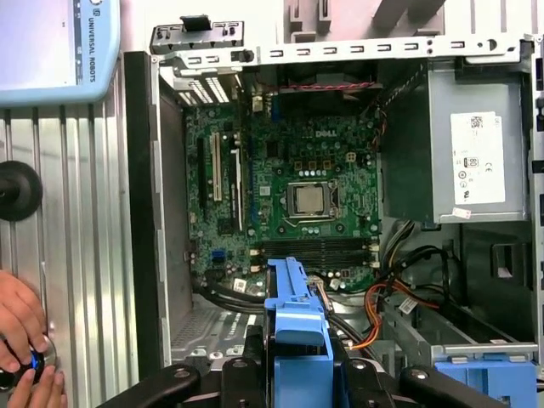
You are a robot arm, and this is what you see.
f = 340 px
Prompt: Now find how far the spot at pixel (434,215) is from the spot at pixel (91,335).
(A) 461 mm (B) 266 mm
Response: A

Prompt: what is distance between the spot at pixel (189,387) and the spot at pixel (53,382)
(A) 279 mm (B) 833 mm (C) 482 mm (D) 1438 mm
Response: C

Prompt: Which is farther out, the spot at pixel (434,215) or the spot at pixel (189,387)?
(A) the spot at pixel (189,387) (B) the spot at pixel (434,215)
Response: B

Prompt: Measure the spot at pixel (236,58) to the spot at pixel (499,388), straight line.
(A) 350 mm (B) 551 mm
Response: A

